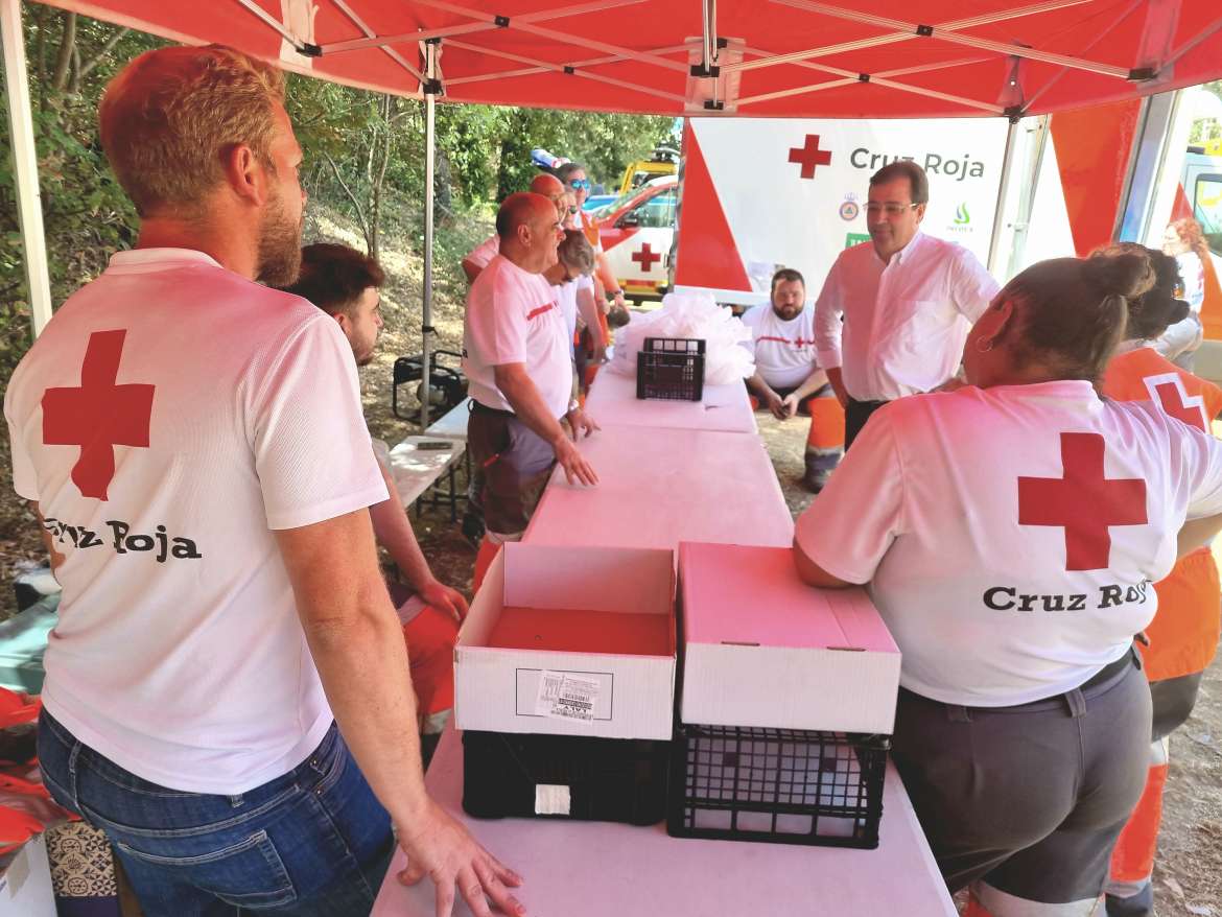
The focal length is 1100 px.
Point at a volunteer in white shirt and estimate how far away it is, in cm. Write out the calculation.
Location: (390, 521)
Edges: (328, 242), (433, 745)
Size in the image = sqrt((433 - 328)^2 + (745 - 242)^2) = 514 px
Real size ≈ 108.9 cm
Depth = focal length * real size / size in the image = 1100 * 108.9 / 514 = 233.1 cm
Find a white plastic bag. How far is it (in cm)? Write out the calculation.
Location: (690, 325)
Edges: (619, 329), (749, 344)
Size in the image = sqrt((749 - 619)^2 + (344 - 329)^2) = 131 px
Real size ≈ 53.8 cm
Depth = focal length * real size / size in the image = 1100 * 53.8 / 131 = 451.8 cm
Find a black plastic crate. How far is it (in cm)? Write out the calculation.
Location: (776, 786)
Edges: (671, 781), (882, 789)
Size in the image = sqrt((882 - 671)^2 + (789 - 781)^2) = 211 px
Real size ≈ 30.8 cm
Depth = focal length * real size / size in the image = 1100 * 30.8 / 211 = 160.6 cm
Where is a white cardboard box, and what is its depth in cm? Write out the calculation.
Location: (591, 673)
Edges: (454, 689), (673, 604)
Size in the image = sqrt((673 - 454)^2 + (689 - 604)^2) = 235 px
Real size ≈ 32.7 cm
Depth = focal length * real size / size in the image = 1100 * 32.7 / 235 = 153.1 cm
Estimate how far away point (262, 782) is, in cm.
148.3
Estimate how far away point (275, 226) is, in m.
1.473
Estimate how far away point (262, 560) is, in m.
1.400
